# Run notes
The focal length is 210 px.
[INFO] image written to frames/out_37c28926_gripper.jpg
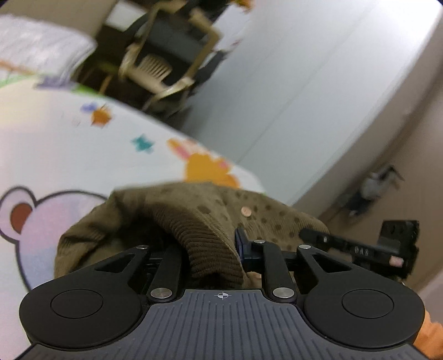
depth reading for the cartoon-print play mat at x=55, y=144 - 21 cm
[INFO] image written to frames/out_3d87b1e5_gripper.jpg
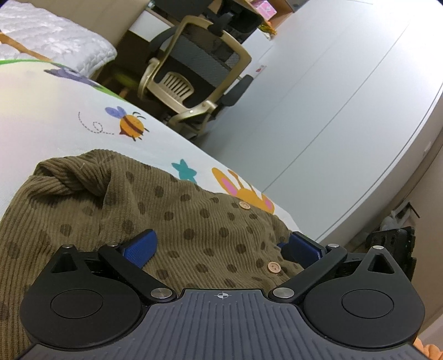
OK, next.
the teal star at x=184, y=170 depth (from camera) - 29 cm
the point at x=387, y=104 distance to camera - 68 cm
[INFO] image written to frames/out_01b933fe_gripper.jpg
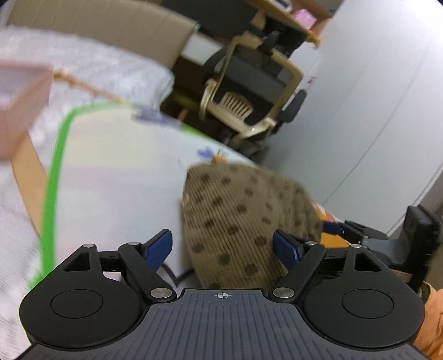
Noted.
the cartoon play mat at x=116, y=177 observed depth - 21 cm
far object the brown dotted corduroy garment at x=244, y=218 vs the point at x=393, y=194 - the point at x=393, y=194
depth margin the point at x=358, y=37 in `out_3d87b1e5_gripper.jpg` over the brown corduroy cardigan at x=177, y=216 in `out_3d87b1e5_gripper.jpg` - 67 cm
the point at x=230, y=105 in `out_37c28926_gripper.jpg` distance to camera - 128 cm
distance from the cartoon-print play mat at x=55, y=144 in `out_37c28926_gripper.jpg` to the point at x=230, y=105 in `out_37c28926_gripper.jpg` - 119 cm
